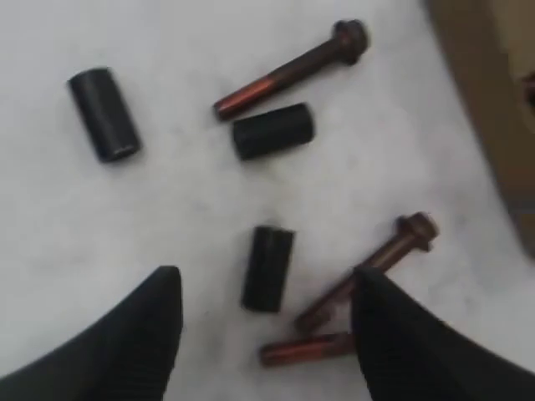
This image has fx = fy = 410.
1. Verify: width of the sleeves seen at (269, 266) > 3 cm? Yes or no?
no
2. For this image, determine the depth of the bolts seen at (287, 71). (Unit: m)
0.179 m
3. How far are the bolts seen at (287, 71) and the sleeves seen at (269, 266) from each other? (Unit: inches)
3.3 in
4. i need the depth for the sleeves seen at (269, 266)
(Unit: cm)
17.2 cm
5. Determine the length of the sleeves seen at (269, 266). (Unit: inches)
1.4 in
